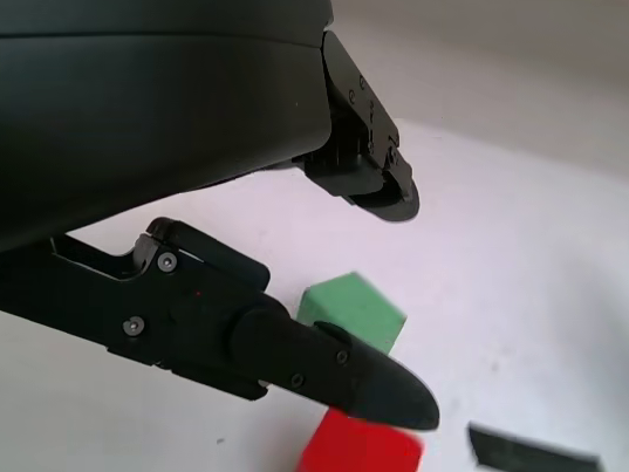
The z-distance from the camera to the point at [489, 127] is 0.580 metres.
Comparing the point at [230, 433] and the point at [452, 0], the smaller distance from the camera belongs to the point at [230, 433].
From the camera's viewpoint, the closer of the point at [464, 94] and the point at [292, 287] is the point at [292, 287].
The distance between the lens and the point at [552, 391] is 0.316 metres.
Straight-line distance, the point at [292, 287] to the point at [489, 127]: 0.379 metres.
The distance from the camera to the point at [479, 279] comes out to 0.388 metres.
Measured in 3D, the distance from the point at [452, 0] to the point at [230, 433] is 0.487 metres.
